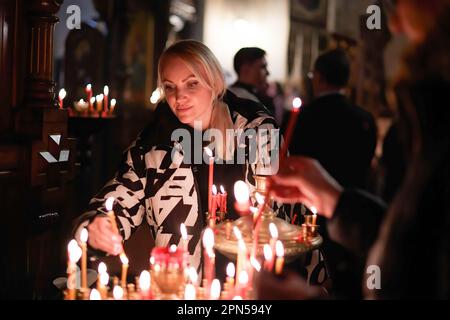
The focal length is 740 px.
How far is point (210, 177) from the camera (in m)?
2.309
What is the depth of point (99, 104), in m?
4.992
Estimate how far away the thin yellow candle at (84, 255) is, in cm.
199.0
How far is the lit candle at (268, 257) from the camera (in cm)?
186.0
